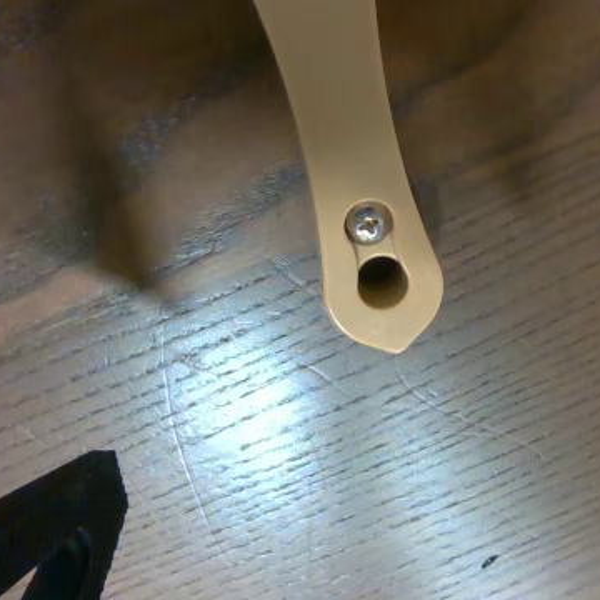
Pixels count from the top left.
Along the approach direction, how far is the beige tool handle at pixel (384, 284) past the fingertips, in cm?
3.3 cm
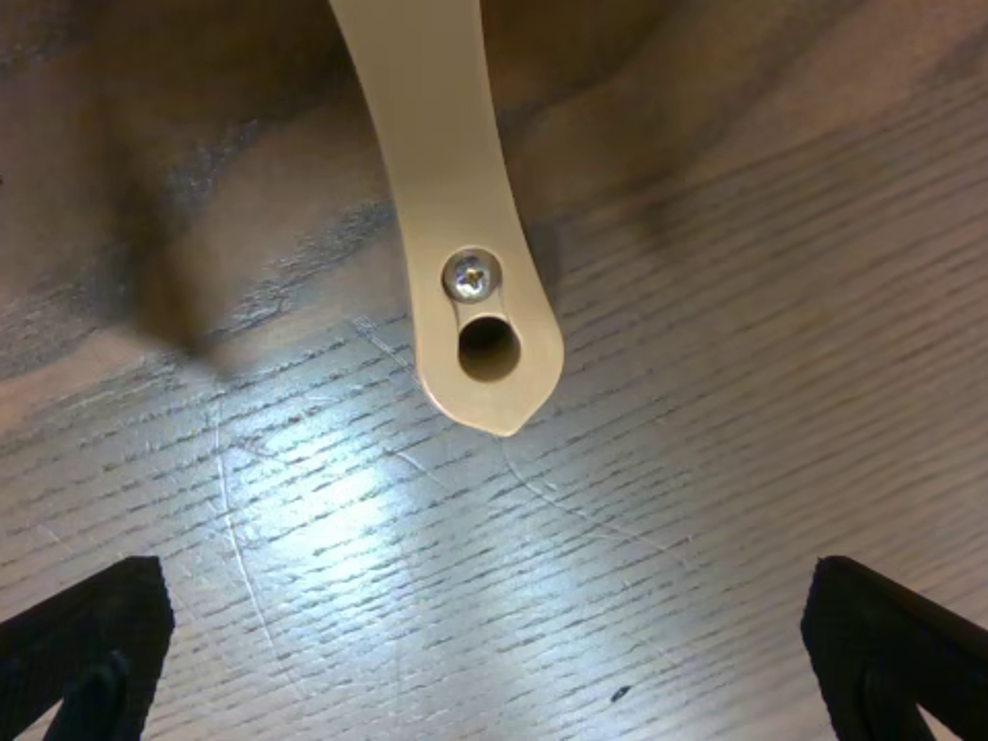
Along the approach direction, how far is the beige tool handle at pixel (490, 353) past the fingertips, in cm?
3.3 cm
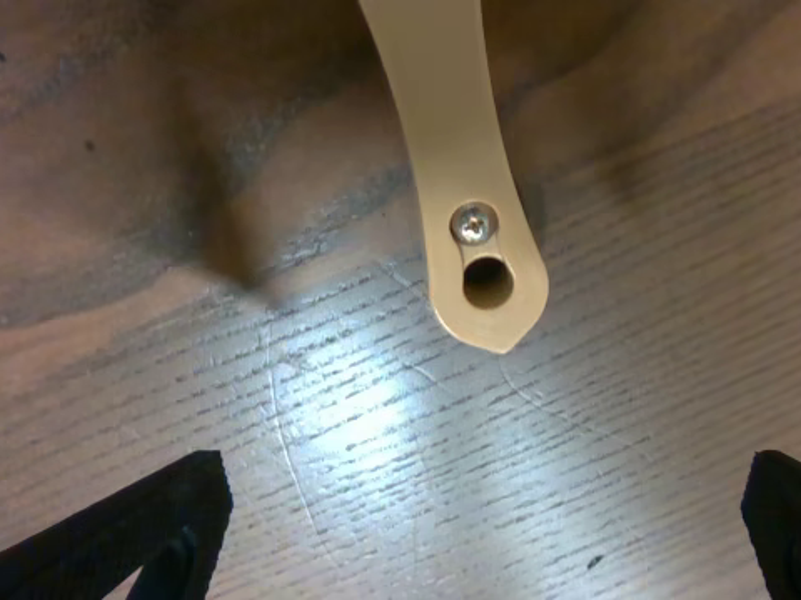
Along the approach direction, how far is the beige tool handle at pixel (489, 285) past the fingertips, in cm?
3.3 cm
